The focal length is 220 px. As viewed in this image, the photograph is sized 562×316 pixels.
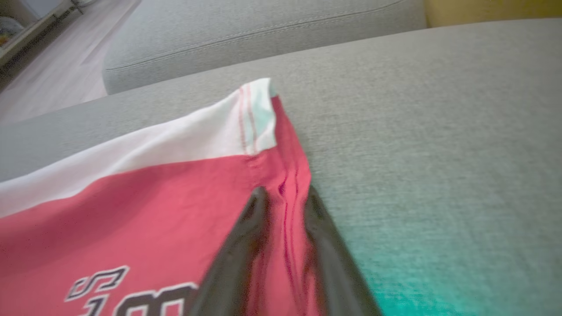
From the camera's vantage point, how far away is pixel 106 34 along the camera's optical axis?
1616mm

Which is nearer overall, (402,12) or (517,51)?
(517,51)

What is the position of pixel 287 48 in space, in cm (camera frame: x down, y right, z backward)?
(-18.9, 0.9, -31.8)

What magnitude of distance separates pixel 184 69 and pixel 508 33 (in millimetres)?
389

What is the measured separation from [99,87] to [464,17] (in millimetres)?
1517

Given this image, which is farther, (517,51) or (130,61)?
(130,61)

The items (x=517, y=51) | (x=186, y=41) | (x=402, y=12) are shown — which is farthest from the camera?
(x=186, y=41)

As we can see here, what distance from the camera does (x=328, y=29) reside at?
30.4cm

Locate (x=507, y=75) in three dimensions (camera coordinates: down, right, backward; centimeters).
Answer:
(-6.3, 14.2, -12.8)

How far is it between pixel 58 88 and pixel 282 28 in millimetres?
1751

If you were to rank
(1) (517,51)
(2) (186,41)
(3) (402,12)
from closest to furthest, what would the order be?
(1) (517,51), (3) (402,12), (2) (186,41)

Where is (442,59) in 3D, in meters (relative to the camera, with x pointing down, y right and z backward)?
(-0.078, 0.108, -0.141)

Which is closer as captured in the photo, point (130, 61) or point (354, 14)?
point (354, 14)

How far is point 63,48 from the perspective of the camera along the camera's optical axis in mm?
1705

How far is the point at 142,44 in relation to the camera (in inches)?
14.18

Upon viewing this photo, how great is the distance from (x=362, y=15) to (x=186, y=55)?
26.8cm

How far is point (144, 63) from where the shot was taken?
0.352 metres

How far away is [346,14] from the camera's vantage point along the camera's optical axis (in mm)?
296

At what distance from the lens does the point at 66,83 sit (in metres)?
1.306

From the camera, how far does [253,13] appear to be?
0.317 metres

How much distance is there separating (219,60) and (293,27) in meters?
0.121

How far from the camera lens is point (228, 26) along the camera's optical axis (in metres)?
0.323
